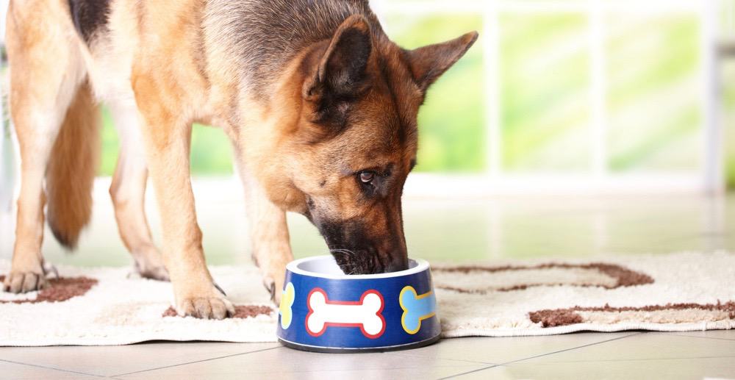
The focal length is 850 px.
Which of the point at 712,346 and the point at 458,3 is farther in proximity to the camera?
the point at 458,3

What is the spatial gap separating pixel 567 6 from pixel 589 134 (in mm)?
1457

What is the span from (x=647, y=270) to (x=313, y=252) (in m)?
1.80

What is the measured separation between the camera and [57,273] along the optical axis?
10.8ft

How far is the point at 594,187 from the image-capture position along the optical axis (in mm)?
9438

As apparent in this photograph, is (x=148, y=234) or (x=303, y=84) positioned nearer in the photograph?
(x=303, y=84)

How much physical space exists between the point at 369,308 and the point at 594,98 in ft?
26.6

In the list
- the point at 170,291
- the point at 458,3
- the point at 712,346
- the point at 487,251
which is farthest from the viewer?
the point at 458,3

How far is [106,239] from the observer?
533cm

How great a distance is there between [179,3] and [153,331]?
1.03 m

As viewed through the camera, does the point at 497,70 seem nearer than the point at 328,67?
No

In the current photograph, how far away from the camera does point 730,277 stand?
286cm

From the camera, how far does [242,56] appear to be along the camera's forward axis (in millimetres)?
2500

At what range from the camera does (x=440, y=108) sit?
375 inches

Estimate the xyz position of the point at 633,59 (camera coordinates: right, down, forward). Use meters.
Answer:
(3.01, -1.47, 9.65)

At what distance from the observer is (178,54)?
2604 mm

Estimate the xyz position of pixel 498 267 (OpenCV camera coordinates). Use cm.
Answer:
(53, 31, 343)

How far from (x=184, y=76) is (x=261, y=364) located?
42.0 inches

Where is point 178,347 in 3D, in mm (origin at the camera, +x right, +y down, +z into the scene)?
(-470, 391, 2121)

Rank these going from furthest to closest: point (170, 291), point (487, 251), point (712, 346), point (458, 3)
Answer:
point (458, 3)
point (487, 251)
point (170, 291)
point (712, 346)

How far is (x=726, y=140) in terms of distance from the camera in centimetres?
993

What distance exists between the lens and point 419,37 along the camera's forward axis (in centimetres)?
948

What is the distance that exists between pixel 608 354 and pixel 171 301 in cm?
143
